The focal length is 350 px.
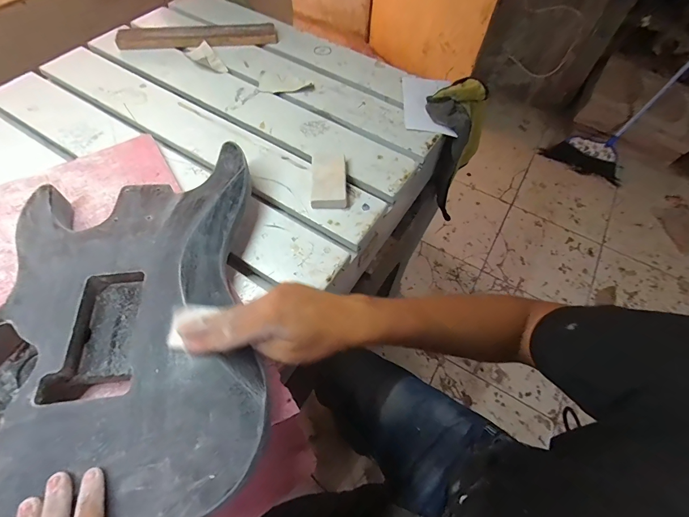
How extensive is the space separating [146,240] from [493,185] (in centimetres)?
152.5

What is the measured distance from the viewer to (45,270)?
36.9 centimetres

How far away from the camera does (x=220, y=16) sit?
0.770 m

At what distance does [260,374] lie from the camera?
0.335 meters

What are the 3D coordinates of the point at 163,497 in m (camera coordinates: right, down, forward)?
(-0.143, 0.189, 0.275)

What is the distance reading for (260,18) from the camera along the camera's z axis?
2.467 feet

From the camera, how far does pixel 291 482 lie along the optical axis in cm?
36.5

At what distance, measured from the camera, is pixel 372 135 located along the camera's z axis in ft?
1.912

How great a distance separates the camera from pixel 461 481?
50.9 cm

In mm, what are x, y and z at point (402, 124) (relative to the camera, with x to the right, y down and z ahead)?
(99, -230, 596)

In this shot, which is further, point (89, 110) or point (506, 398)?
point (506, 398)

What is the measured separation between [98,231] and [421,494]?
56.7 centimetres

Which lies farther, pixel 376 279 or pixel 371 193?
pixel 376 279

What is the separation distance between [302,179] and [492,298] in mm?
311

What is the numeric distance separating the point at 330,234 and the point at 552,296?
1177mm

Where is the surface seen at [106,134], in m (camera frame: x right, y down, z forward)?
(-0.383, -0.200, 0.558)

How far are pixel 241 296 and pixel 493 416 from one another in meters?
1.020

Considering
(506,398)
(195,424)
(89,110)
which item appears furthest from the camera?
(506,398)

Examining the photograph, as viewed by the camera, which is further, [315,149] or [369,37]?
[369,37]

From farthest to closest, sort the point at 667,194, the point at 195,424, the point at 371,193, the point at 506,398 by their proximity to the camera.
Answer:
the point at 667,194 > the point at 506,398 > the point at 371,193 > the point at 195,424

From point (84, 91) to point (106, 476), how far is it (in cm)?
62.4

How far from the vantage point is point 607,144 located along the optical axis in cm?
153.0

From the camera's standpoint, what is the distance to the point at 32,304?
351 mm
